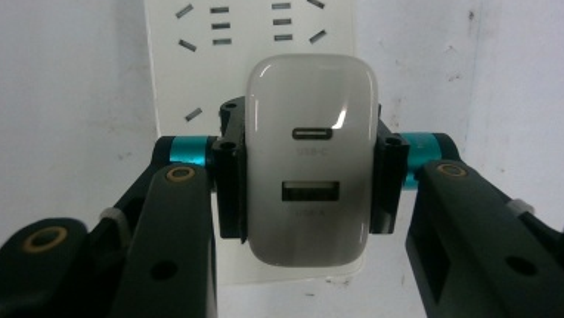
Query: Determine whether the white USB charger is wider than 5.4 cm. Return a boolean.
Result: False
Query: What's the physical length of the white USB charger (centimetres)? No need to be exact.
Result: That's around 6 cm.
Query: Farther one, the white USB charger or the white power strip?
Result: The white power strip is further away.
